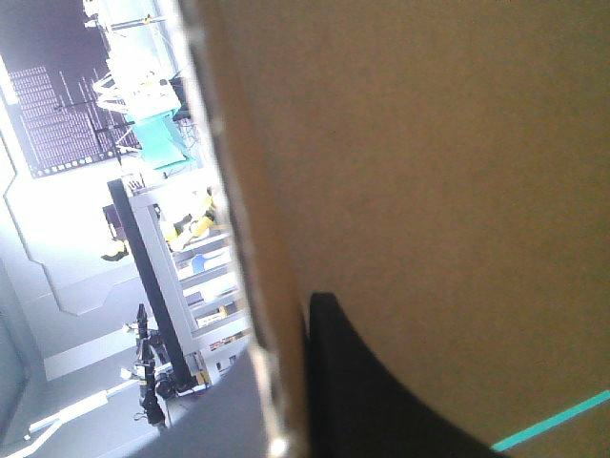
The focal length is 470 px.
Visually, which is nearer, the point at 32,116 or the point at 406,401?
the point at 406,401

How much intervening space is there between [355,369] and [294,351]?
0.016 m

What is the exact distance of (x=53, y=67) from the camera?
12.675 feet

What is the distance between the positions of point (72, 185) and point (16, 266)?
2.808 feet

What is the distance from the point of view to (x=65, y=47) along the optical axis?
12.646 ft

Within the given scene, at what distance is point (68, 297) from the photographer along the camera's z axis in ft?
14.219

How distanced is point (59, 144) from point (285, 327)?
174.61 inches

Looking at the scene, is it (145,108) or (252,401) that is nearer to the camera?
(252,401)

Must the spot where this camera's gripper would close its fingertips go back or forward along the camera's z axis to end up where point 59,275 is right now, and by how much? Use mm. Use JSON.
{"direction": "forward", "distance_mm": 4140}

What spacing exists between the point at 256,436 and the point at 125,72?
4.104 metres

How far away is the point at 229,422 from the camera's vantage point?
0.217ft

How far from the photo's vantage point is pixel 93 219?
4.234 m

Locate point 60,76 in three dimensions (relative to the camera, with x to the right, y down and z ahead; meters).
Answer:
(-1.966, -1.053, 3.892)

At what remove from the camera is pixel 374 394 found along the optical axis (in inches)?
2.91

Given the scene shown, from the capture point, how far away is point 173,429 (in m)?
0.064

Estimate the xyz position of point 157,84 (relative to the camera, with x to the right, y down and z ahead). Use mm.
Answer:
(-1163, -984, 3845)

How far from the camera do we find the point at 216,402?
7.2cm

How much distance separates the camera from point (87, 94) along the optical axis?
398.0 centimetres

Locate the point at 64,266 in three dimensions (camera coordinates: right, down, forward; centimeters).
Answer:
(-211.7, 54.8, 425.5)

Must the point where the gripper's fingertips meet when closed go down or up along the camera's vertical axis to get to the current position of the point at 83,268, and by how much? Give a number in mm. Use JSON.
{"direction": "down", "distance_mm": 541}

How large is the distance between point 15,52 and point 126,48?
862 millimetres

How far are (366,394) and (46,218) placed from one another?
4606 millimetres

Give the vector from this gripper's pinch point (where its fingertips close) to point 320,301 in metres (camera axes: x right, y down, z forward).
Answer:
(0.003, -0.009, -0.009)

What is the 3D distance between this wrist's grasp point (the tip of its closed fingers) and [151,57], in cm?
408.5

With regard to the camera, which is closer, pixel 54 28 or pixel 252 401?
pixel 252 401
